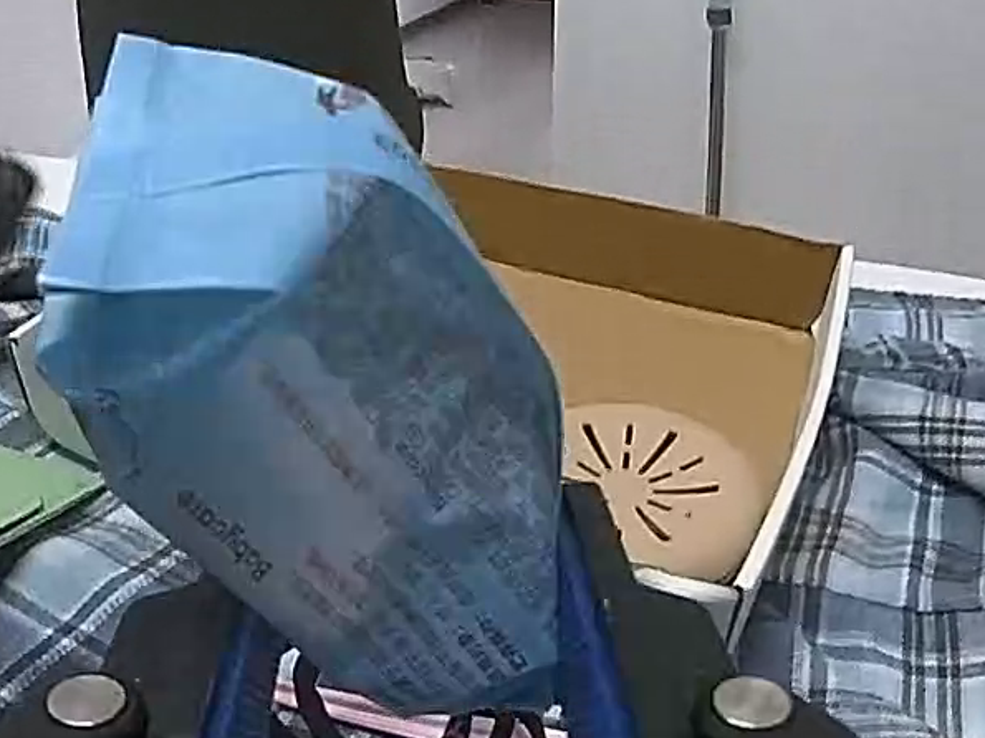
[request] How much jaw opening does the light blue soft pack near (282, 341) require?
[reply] 3.7 centimeters
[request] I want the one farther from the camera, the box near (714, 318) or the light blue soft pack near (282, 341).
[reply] the box
